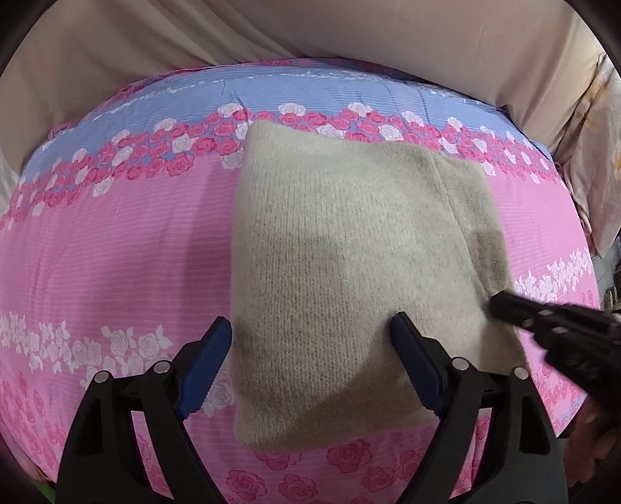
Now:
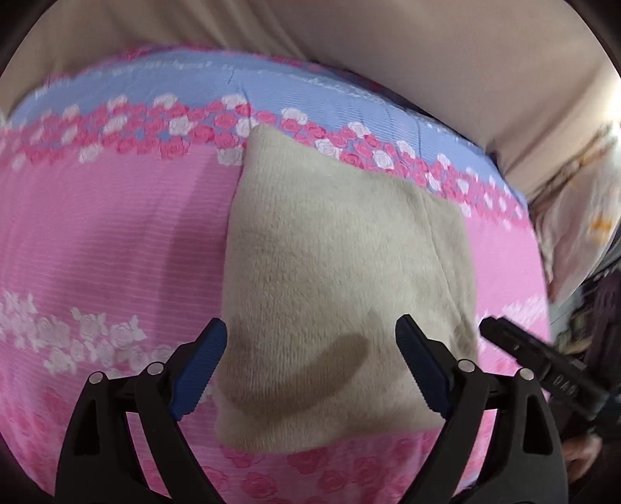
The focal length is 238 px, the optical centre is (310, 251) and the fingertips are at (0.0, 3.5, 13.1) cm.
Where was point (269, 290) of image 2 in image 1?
[267, 274]
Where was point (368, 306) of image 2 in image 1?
[377, 281]
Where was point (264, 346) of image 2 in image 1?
[265, 333]
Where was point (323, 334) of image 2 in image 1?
[327, 314]
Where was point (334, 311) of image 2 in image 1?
[338, 288]
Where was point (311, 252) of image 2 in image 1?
[308, 228]
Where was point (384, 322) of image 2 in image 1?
[397, 298]
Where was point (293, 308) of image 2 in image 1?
[292, 288]
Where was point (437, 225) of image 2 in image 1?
[454, 186]
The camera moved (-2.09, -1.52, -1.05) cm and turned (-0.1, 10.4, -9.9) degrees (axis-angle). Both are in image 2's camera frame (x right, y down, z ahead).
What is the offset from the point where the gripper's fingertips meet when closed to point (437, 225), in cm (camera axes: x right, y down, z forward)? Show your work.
Match in image 1: (454, 186)
Lens distortion: too large to triangulate
Estimated depth ≈ 20.1 cm
Right of the camera ≈ 12.1 cm
Down from the camera ≈ -2.5 cm
Offset = (right, down, depth) − fingertips = (12.1, -2.5, 20.1) − (0.0, 3.5, 13.1) = (12.1, -6.0, 7.0) cm
If I closed now, would that point be between the fingertips? no
